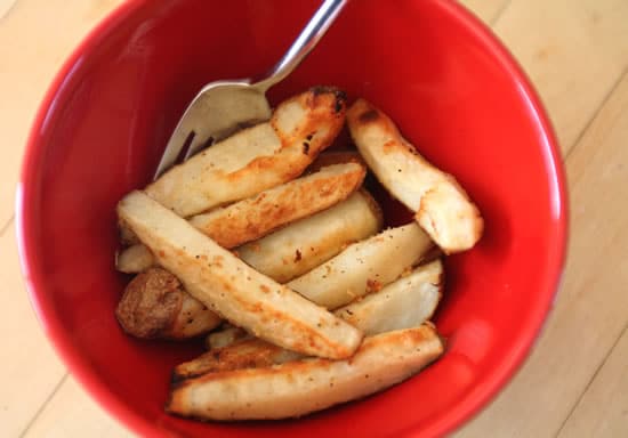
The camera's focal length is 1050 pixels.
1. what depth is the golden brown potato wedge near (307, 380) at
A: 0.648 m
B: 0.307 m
B
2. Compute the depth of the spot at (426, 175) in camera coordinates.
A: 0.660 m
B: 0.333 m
B
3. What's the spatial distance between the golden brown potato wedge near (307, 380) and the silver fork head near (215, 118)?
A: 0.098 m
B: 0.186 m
A
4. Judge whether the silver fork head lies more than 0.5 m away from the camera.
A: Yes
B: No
B
